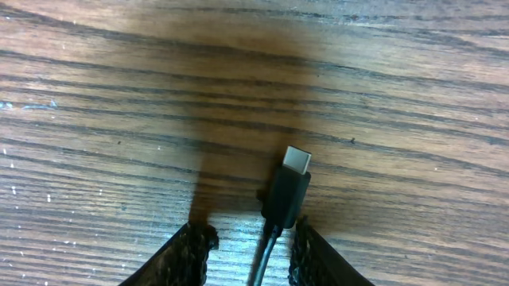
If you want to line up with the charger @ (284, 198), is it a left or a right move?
Relative to the end effector, the charger @ (284, 198) falls on the right.
